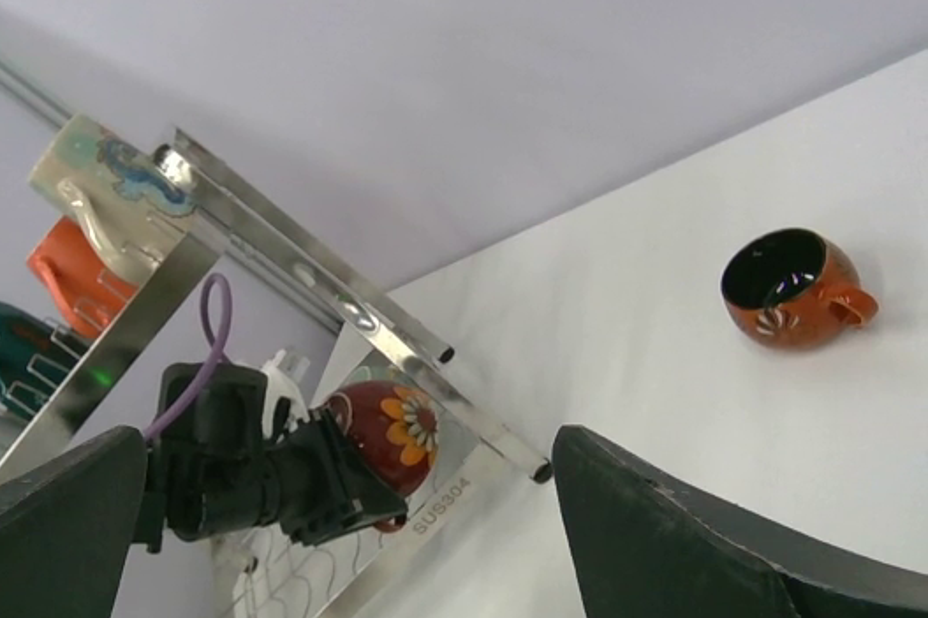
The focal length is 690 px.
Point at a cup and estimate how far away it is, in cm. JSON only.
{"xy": [812, 298], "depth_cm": 45.0}
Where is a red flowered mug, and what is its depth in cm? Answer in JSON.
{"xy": [390, 421], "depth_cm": 56.5}
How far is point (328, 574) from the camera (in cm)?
69.6
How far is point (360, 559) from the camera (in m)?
0.670
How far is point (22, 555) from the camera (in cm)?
9.5
